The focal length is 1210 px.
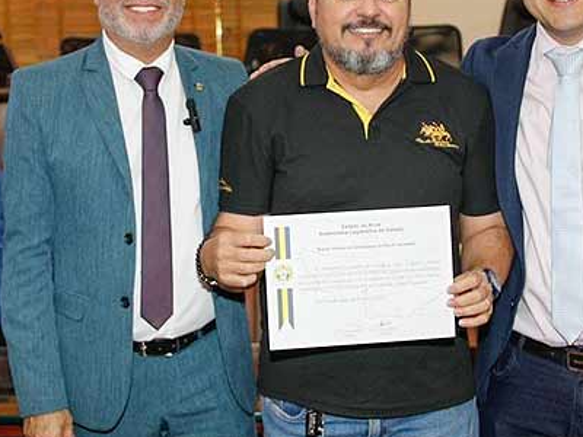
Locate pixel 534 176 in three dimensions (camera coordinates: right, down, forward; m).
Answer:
(0.46, -0.08, 2.34)

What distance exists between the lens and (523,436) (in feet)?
7.75

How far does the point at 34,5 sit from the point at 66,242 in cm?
737

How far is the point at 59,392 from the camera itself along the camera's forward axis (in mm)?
2313

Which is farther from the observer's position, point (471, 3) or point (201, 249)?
point (471, 3)

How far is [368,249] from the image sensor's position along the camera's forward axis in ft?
7.01

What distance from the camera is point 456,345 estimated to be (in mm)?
2237

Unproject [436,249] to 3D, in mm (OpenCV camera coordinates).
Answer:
(253, 54, 2154)

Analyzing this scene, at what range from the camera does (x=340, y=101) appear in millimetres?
2209

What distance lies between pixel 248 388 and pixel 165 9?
77 cm

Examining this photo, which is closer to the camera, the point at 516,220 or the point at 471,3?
the point at 516,220

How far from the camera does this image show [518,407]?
2.36m

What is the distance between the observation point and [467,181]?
227cm

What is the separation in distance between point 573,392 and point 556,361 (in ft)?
0.21

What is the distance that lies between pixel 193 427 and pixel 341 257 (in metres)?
0.50

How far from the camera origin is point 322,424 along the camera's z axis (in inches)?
86.1

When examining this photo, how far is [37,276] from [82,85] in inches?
15.2

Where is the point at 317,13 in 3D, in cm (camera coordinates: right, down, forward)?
(5, -38, 223)

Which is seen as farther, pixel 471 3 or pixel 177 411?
pixel 471 3

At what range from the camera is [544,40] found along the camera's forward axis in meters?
2.41
